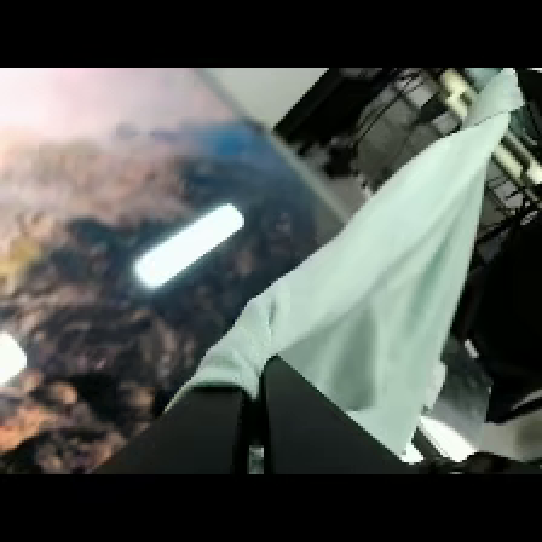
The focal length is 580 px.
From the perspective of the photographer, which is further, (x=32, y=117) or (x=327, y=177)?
(x=327, y=177)

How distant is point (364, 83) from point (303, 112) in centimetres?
35.5

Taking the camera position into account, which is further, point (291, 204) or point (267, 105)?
point (267, 105)

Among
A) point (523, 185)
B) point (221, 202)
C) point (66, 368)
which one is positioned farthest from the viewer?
point (523, 185)

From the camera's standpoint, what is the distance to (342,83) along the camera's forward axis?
2.92 meters

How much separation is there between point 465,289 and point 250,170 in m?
0.97

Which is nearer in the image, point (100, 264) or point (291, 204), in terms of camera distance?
point (100, 264)

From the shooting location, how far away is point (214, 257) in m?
0.94

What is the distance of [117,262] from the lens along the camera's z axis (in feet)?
2.66

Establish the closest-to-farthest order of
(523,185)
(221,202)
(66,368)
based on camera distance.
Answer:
1. (66,368)
2. (221,202)
3. (523,185)

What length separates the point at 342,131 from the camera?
330.7 cm

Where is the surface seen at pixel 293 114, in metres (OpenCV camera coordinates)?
(0.214, -0.853, 2.993)

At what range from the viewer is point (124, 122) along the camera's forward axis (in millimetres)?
994

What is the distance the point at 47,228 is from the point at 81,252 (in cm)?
5.3

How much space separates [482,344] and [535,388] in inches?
7.62

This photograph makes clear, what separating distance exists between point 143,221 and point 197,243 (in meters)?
0.10

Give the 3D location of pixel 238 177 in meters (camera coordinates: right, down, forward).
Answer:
(-0.027, -0.198, 1.121)

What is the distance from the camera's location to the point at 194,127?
112.6 centimetres

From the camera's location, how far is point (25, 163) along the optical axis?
80.6 centimetres

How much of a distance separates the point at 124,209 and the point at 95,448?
15.16 inches

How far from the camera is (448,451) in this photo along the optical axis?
104.2cm

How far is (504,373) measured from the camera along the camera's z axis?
5.865 feet

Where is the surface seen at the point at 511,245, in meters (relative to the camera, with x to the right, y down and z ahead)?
(0.758, -0.102, 1.698)
